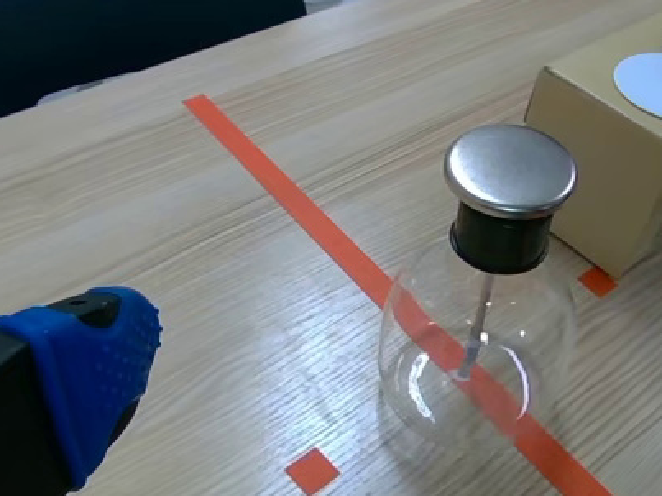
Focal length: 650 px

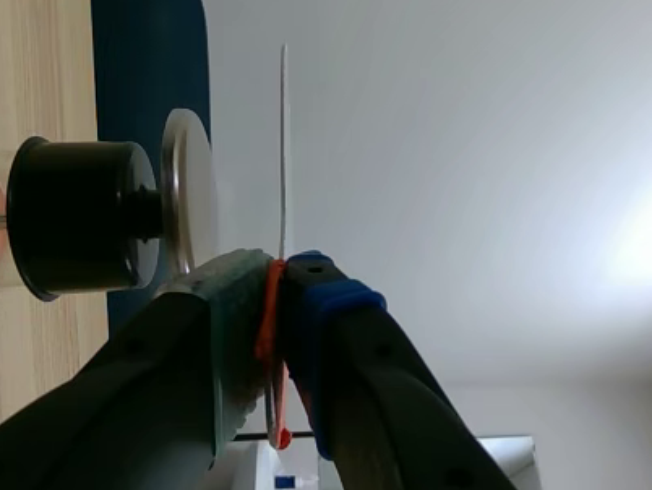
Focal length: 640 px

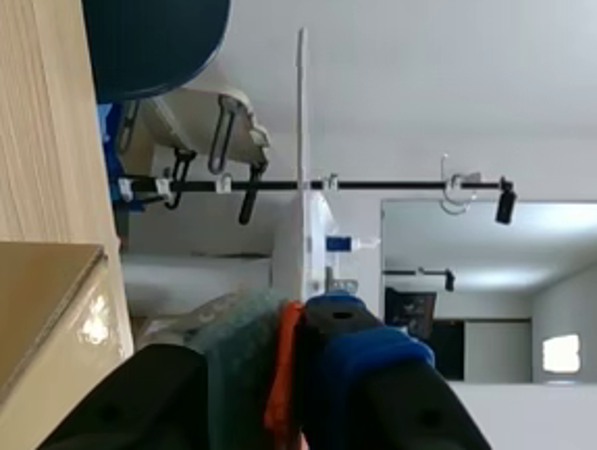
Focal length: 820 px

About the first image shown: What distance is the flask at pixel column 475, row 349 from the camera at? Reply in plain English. The range from the camera to the flask at pixel column 475, row 349 is 27.2 cm.
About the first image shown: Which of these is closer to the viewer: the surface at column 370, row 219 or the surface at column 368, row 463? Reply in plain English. When the surface at column 370, row 219 and the surface at column 368, row 463 are compared by distance to the camera, the closer is the surface at column 368, row 463.
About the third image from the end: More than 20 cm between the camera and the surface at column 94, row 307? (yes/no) no
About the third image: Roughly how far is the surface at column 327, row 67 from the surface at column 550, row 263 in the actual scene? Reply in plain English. Going straight from the surface at column 327, row 67 to the surface at column 550, row 263 covers 133.9 cm.
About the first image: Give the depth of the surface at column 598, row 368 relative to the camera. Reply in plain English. The surface at column 598, row 368 sits 34.9 cm from the camera.
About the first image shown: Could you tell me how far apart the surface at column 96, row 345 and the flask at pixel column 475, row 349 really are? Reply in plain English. The surface at column 96, row 345 and the flask at pixel column 475, row 349 sit about 20.5 cm from each other.
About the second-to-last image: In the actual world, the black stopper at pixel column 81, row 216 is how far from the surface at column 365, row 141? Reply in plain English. Straight-line distance, the black stopper at pixel column 81, row 216 to the surface at column 365, row 141: 130.4 cm.
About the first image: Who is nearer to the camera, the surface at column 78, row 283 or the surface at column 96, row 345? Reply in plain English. Between the surface at column 96, row 345 and the surface at column 78, row 283, the nearer to the camera turns out to be the surface at column 96, row 345.
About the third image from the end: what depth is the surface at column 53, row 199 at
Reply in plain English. The surface at column 53, row 199 sits 44.7 cm from the camera.
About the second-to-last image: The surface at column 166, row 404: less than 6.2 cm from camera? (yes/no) no
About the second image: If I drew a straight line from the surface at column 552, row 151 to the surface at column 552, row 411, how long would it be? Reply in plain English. The 3D distance between the surface at column 552, row 151 and the surface at column 552, row 411 comes to 155.8 cm.
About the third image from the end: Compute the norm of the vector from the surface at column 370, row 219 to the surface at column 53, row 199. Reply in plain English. The surface at column 370, row 219 and the surface at column 53, row 199 sit about 21.5 cm from each other.
